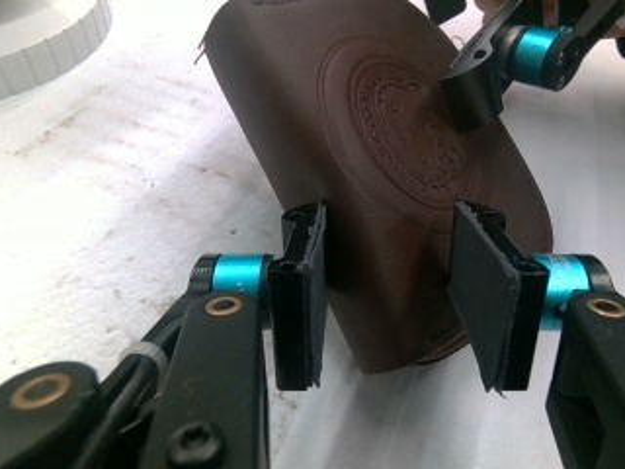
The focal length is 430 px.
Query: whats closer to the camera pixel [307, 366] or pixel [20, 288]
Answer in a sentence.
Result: Pixel [307, 366] is closer to the camera.
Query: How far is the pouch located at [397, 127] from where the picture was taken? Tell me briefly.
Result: Around 0.107m.
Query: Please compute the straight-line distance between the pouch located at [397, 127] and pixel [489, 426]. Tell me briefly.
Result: About 0.085m.
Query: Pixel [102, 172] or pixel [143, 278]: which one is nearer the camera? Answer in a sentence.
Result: Pixel [143, 278] is nearer.
